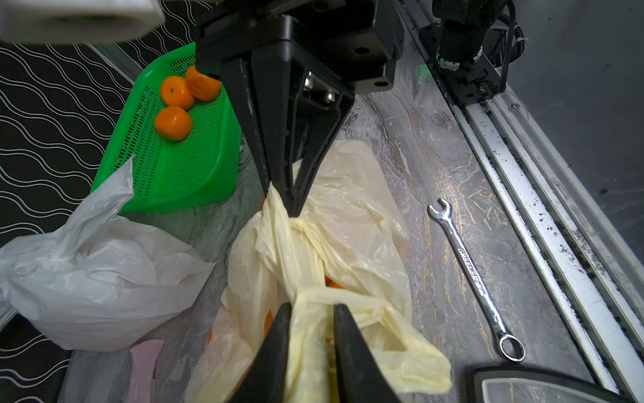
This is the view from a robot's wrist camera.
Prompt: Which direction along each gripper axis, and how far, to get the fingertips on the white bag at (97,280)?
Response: The gripper should go 24.3 centimeters to the left, 10.8 centimeters down and 11.8 centimeters forward.

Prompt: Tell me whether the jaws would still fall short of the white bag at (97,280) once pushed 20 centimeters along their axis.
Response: no

